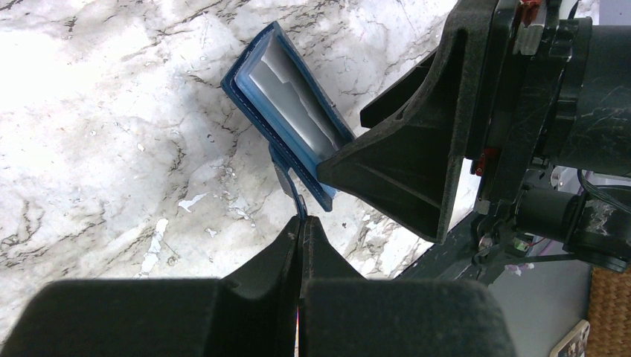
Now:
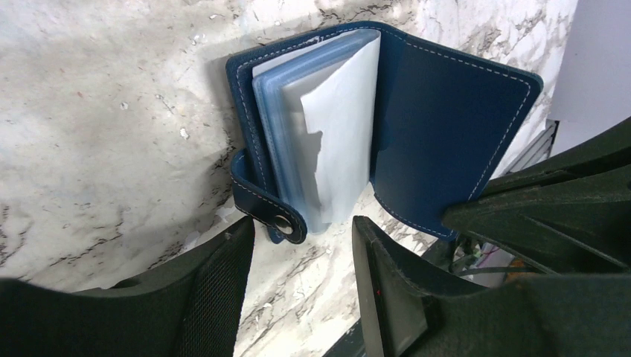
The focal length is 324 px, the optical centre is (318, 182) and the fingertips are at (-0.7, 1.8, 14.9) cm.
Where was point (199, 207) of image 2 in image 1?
[163, 200]
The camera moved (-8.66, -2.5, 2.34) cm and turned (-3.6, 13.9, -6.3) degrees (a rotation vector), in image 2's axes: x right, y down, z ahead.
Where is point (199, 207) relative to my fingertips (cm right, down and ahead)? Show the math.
In image 1: (163, 200)
Lens distortion: small
Without the rotation = (163, 200) rotated by (3.6, -13.9, 6.3) degrees = (51, 156)
Disparity in x = 51 - 199 = -148 px
Pixels from centre = 51 - 318 = -267 px
Depth = (focal length * move right - pixels from centre * move ahead) / disparity = (324 * (-8.66) - (-267) * 2.34) / (-148) = (-2805.84 - (-624.78)) / (-148) = -2181.06 / (-148) = 14.7 cm
Right of the camera = (x - centre x) * depth / focal length = (199 - 318) * 14.7 / 324 = -5.4 cm
Down from the camera = (y - centre y) * depth / focal length = (207 - 182) * 14.7 / 324 = 1.1 cm
From the fingertips = (right, down, depth) - fingertips = (-5.4, 1.1, 14.7) - (-0.7, 1.8, 14.9) = (-4.7, -0.7, -0.2) cm
Would closing now pinch that exact spot? maybe
